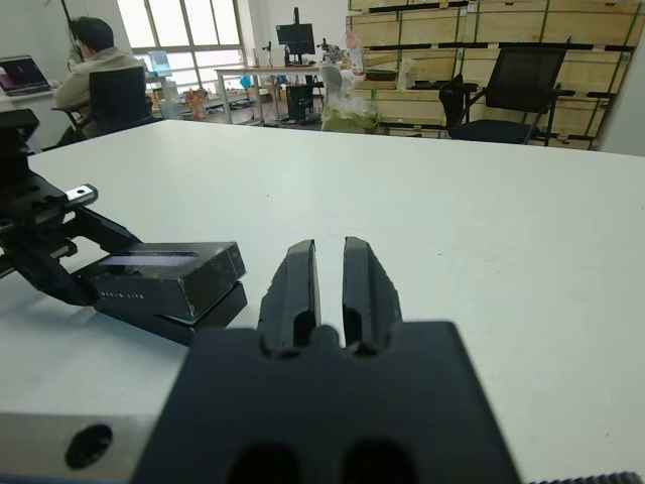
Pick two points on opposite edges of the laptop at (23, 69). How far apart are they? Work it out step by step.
Physical size ≈ 24.2 cm
Edges: (22, 55), (26, 93)
Apparent size = sqrt((26 - 22)^2 + (93 - 55)^2) = 38 px
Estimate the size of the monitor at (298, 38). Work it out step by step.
Physical size ≈ 38.3 cm
Edges: (278, 40), (313, 38)
Apparent size = sqrt((313 - 278)^2 + (40 - 38)^2) = 35 px
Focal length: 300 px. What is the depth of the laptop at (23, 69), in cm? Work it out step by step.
Distance = focal length * physical size / apparent size = 300 * 24.2 / 38 = 191.1 cm
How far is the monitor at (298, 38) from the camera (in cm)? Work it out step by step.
Distance = focal length * physical size / apparent size = 300 * 38.3 / 35 = 328.3 cm
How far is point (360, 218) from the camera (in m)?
0.336
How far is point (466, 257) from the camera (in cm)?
26.3
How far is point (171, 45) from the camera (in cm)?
358.6
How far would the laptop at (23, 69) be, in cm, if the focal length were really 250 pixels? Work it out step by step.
Distance = focal length * physical size / apparent size = 250 * 24.2 / 38 = 159.2 cm
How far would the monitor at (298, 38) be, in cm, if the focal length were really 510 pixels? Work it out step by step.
Distance = focal length * physical size / apparent size = 510 * 38.3 / 35 = 558.1 cm
